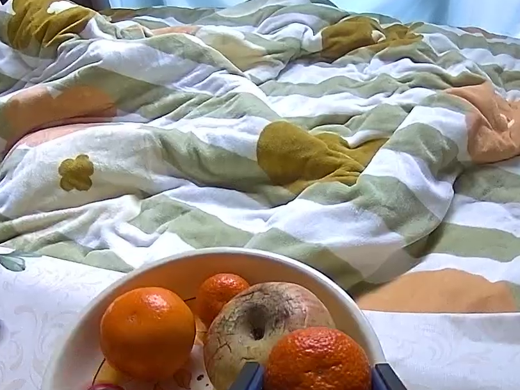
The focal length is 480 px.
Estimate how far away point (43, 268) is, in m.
0.352
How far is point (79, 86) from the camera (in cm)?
75.9
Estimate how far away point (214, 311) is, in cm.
27.1
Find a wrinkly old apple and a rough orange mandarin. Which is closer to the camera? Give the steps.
Wrinkly old apple: at (262, 314), depth ≈ 23.4 cm
Rough orange mandarin: at (316, 369), depth ≈ 12.6 cm
Depths: 12.6 < 23.4
Closer: rough orange mandarin
